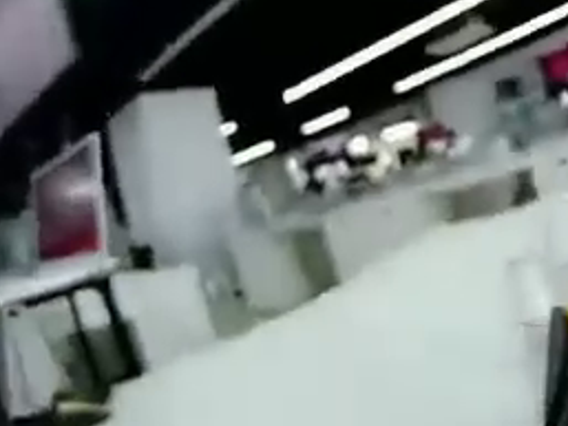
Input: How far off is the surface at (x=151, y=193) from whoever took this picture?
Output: about 187.2 in
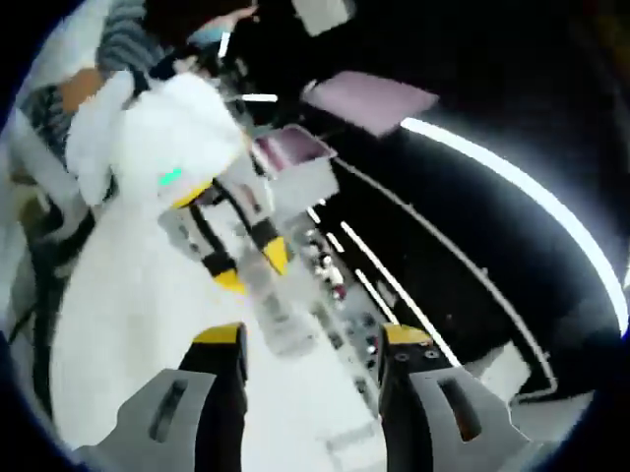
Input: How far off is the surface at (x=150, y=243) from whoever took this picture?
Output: about 6.6 in
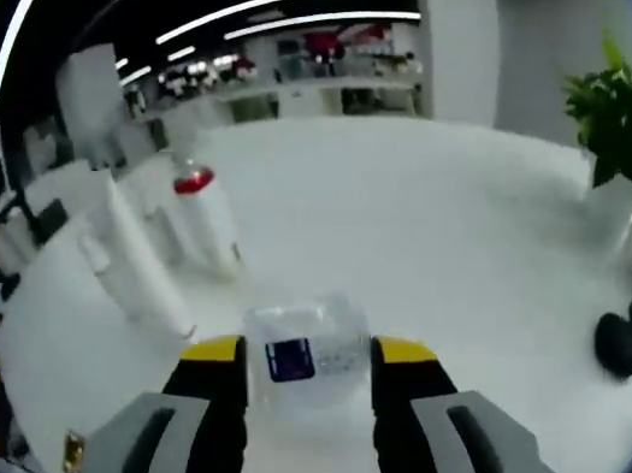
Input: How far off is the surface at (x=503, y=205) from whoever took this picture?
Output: about 13.9 in
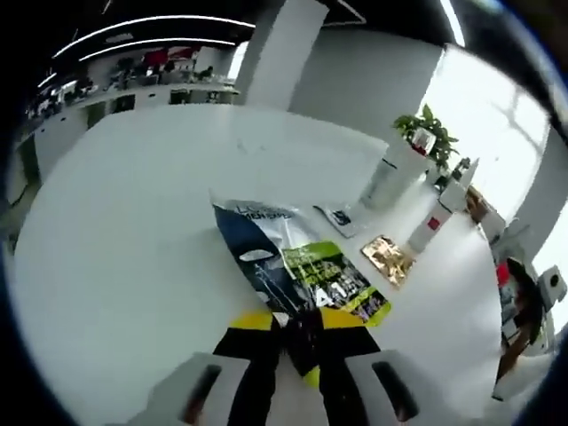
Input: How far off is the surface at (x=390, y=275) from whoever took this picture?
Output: about 5.9 in
